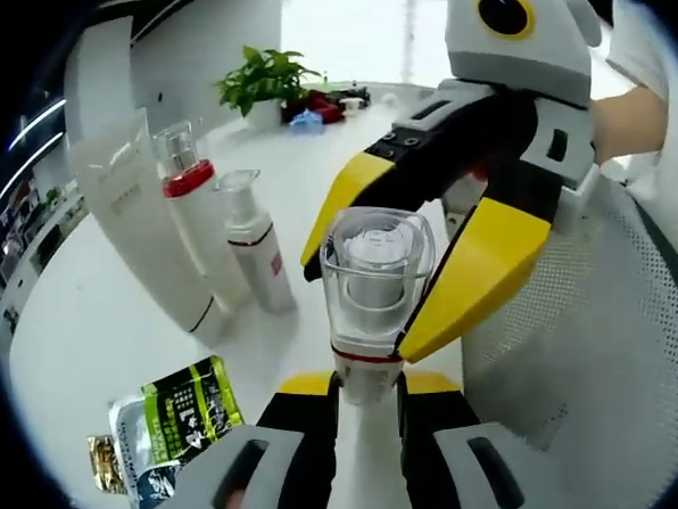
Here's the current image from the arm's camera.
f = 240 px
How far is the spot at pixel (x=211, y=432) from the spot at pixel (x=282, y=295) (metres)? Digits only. 0.126
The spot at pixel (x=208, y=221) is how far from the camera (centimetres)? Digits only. 15.6
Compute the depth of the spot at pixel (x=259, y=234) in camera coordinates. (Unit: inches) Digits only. 5.8
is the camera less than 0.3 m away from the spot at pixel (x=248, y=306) Yes
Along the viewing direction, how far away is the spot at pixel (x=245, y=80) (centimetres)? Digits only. 68.1
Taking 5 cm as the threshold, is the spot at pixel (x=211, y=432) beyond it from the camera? Yes
